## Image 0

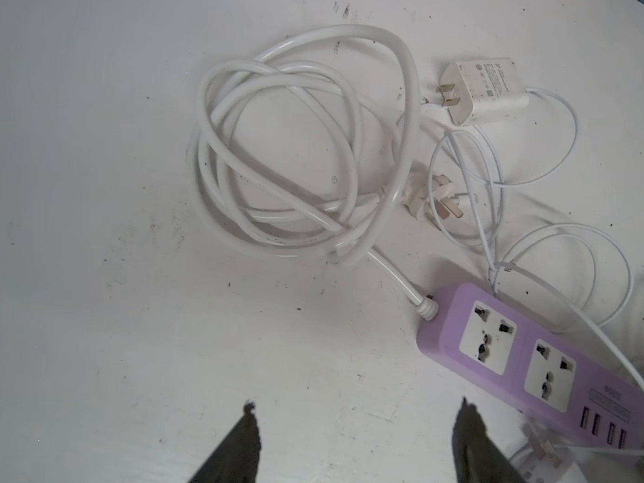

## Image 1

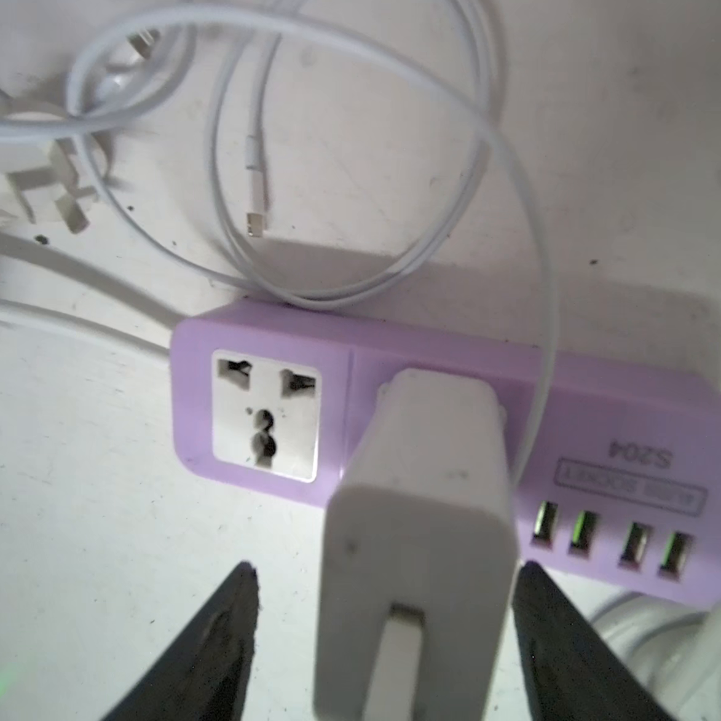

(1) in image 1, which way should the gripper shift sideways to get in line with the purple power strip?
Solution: right
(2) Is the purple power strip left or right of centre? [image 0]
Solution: right
